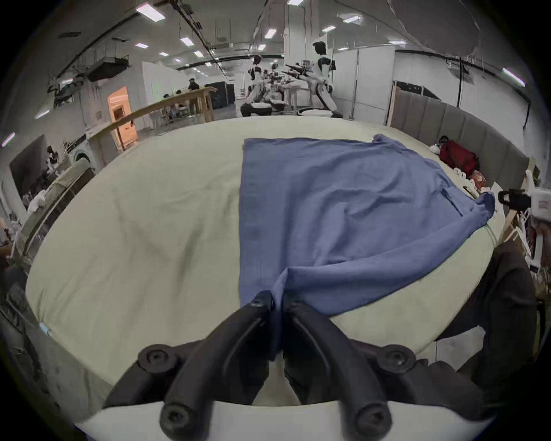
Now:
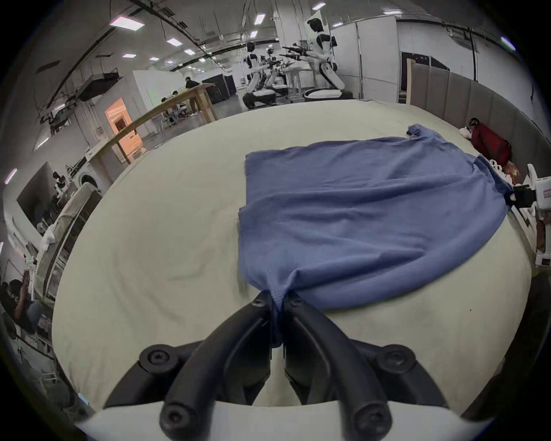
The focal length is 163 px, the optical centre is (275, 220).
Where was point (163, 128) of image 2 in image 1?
[159, 124]
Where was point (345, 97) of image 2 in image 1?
[335, 116]
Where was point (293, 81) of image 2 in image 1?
[290, 98]
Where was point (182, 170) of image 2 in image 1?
[191, 147]
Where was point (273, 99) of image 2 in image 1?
[269, 113]
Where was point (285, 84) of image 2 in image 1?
[282, 100]
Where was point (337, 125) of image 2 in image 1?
[316, 132]
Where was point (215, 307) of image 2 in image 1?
[217, 203]
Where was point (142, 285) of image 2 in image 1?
[154, 203]
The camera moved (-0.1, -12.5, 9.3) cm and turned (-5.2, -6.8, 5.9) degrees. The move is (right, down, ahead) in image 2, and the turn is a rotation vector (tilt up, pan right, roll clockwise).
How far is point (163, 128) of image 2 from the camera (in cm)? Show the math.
In image 1: (159, 124)
Lens distortion: too large to triangulate
Estimated depth: about 457.1 cm
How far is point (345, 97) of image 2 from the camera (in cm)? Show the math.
In image 1: (335, 116)
Lens distortion: too large to triangulate
Estimated depth: about 174.8 cm
